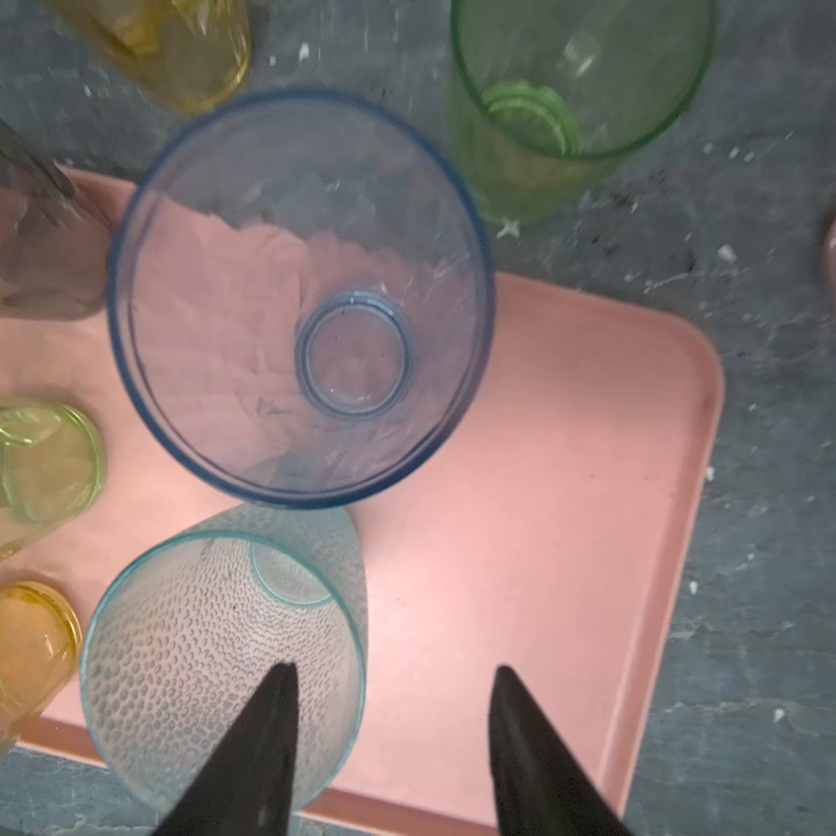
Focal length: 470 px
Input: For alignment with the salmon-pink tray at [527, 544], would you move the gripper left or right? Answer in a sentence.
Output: To center on the salmon-pink tray, the arm must translate right.
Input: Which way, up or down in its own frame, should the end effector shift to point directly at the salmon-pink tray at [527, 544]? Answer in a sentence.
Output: For pointing at the salmon-pink tray at [527, 544], the required vertical shift in the gripper's own frame is down.
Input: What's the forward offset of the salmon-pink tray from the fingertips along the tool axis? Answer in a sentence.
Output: The remaining forward travel before the fingers are even with the salmon-pink tray is 12.6 centimetres.
